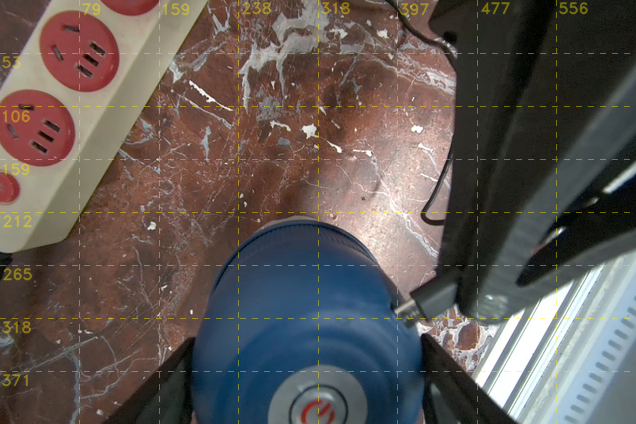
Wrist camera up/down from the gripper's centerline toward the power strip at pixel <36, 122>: up
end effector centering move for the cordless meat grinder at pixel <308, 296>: right 0.001 m, then up 0.035 m
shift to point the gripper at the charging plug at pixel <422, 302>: right 0.035 m, then up 0.033 m
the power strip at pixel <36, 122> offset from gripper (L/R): left 0.141 m
